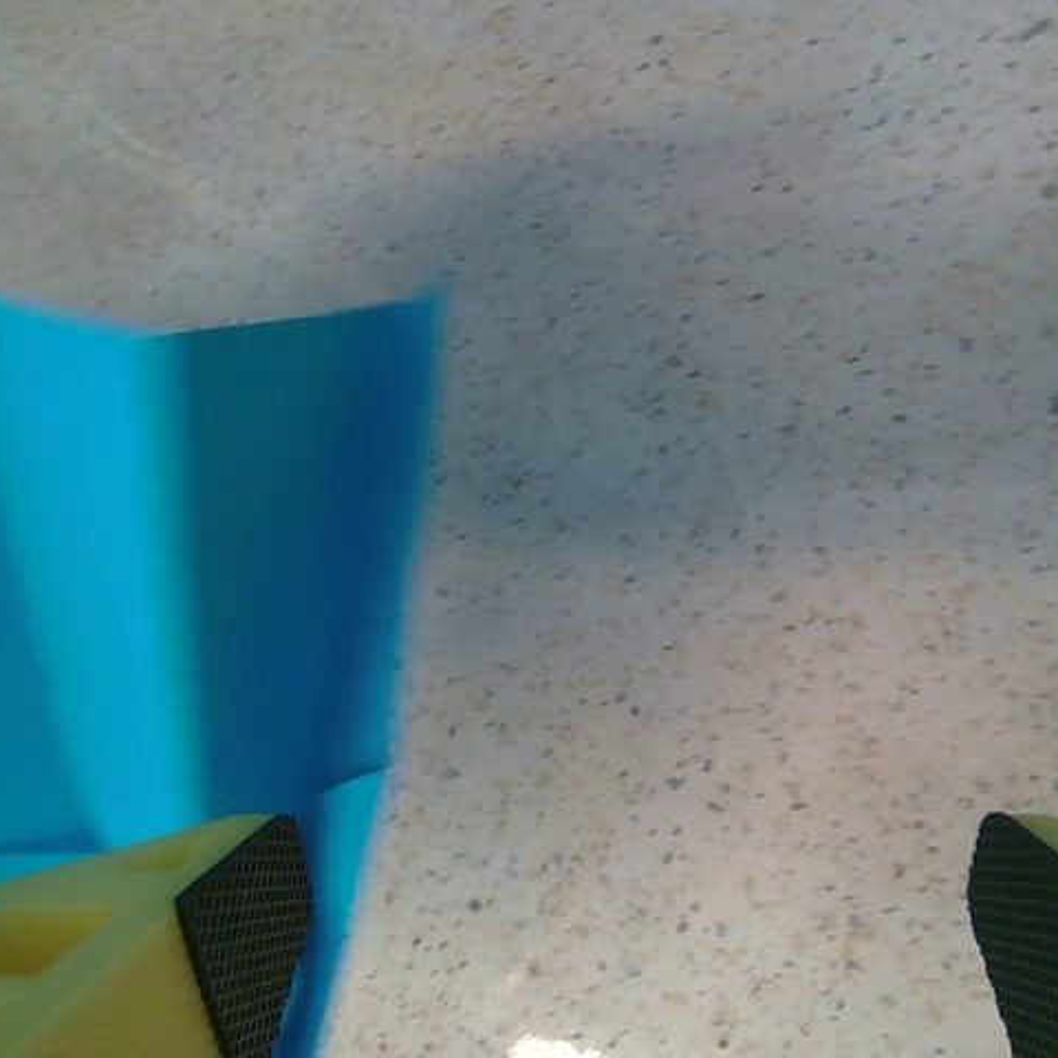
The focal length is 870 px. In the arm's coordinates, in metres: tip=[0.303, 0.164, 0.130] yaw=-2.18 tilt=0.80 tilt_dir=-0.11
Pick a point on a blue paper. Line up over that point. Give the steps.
Blue paper: at (102, 728)
Going straight down, the gripper lands at: (868, 789)
Error right in the picture ≈ -0.107 m
Error up in the picture ≈ 0.015 m
Picture right, in the arm's axes = (cos(yaw), sin(yaw)) = (cos(-2.18), sin(-2.18)) = (-0.572, -0.820)
Picture up, in the arm's axes = (-sin(yaw), cos(yaw)) = (0.820, -0.572)
Move = error right × picture right + error up × picture up = -0.107 × (-0.572, -0.820) + 0.015 × (0.820, -0.572) = (0.074, 0.079) m
New position = tip + move = (0.303, 0.164) + (0.074, 0.079) = (0.377, 0.243) m
Length of the move = √(0.074² + 0.079²) = 0.108 m
Lined up already (within 0.02 m)? 0.108 ≥ 0.02, so no
